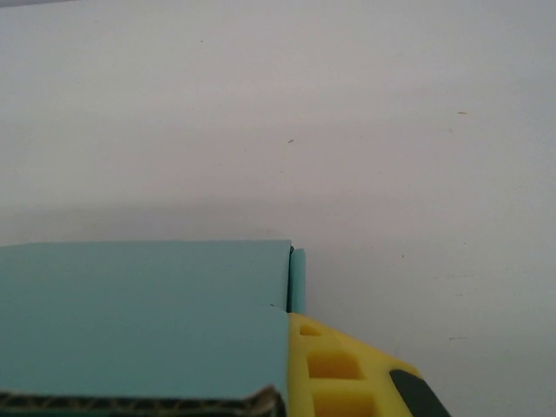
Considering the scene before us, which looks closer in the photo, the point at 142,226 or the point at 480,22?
the point at 142,226

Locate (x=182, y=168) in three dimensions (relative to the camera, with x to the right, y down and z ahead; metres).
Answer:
(-0.068, -0.028, 0.238)

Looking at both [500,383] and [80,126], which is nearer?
[500,383]

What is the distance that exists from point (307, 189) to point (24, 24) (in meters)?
0.38

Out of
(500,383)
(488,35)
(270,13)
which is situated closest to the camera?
(500,383)

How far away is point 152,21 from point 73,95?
0.12 metres

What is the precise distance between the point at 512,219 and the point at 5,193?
33.4cm

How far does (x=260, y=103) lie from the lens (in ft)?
0.88

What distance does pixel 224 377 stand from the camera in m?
0.06

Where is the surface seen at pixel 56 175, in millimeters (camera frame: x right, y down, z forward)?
(-162, -24, 244)

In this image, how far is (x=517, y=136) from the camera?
230 millimetres

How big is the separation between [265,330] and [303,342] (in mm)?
11

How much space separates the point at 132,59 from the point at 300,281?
0.27 metres

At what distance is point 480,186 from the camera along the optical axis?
211 mm

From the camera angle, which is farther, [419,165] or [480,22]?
[480,22]

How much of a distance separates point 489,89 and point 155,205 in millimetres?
260

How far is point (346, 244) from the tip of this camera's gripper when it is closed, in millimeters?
111

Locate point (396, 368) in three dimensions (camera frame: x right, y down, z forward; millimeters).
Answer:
(22, 31, 65)

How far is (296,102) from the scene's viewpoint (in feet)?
0.87

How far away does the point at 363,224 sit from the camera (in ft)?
0.67

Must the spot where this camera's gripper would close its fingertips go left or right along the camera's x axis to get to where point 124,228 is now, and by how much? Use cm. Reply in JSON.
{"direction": "left", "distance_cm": 10.0}

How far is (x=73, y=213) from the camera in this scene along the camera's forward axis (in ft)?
0.73

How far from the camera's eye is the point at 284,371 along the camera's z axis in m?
0.07

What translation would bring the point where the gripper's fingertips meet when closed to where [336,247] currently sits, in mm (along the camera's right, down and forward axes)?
(32, -13, 103)

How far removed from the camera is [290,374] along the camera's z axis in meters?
0.06

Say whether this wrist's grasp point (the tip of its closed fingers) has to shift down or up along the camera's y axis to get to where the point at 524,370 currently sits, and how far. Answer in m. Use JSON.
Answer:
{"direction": "down", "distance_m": 0.040}

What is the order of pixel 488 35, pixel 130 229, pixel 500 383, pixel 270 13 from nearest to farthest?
1. pixel 500 383
2. pixel 130 229
3. pixel 488 35
4. pixel 270 13
